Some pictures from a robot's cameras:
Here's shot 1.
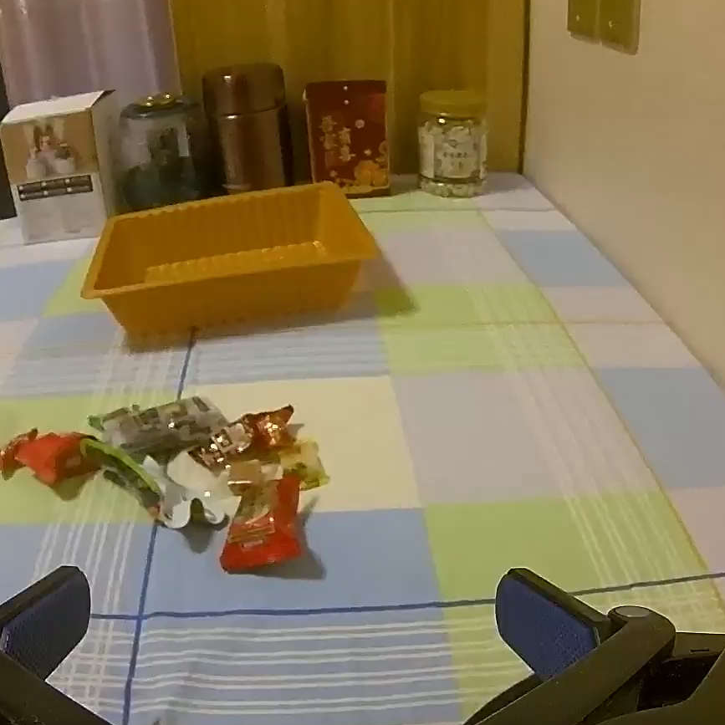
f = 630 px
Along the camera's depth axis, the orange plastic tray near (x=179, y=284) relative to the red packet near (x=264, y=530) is farther.
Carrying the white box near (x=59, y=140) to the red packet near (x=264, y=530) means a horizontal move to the right in the frame.
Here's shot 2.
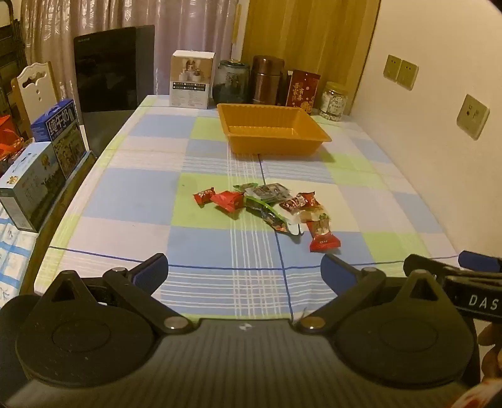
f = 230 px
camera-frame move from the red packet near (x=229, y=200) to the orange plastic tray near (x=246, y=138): 0.031 meters to the right, 0.139 meters up and 0.113 meters forward
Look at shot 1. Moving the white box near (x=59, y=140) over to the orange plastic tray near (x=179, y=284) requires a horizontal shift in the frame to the right.
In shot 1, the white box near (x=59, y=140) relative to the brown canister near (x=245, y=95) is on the left.
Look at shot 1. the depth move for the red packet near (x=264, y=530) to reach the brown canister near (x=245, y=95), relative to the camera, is farther
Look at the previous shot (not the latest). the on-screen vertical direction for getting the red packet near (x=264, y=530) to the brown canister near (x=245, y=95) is up
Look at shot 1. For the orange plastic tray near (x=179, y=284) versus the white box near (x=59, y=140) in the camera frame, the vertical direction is down.
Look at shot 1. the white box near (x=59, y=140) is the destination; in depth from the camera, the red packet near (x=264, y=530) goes farther
